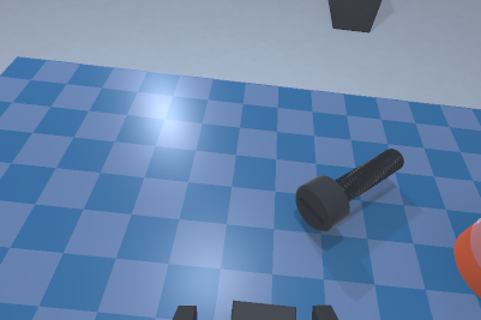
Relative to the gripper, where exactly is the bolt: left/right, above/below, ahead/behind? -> Right by 0.043 m, up by 0.026 m, forward by 0.065 m.
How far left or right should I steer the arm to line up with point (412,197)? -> Right by 0.110 m.
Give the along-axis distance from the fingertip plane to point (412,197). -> 0.106 m.
